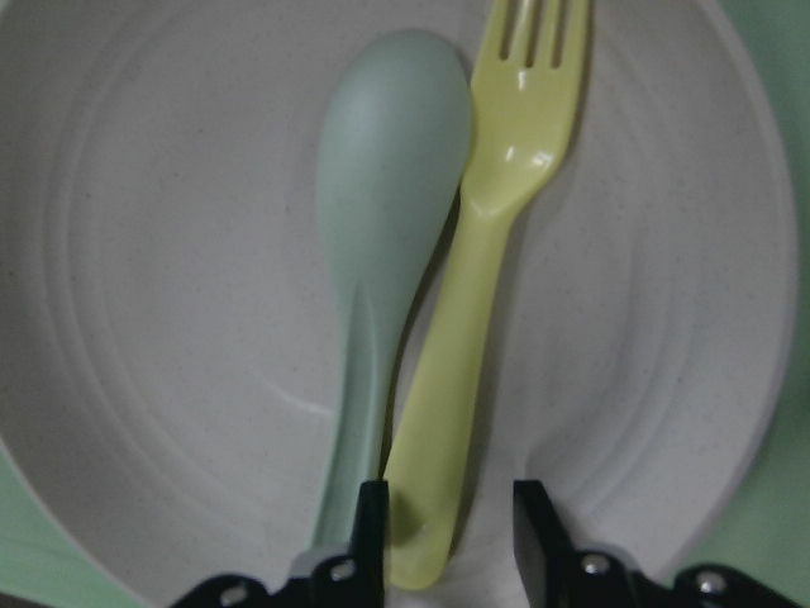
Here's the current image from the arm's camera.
How big is the gap between the gripper tips and the mint-green spoon seen at (380, 190) in cm? Just the number.
9.0

remaining fingertip advance to the off-white plate seen at (163, 317) in cm? Just the number.
1.0

The off-white plate seen at (163, 317): left or right of the hand?
left

how far is the yellow fork seen at (487, 293) off the gripper centerline, left or right in cm? Just the number. Use signs: + is left.
-0.8

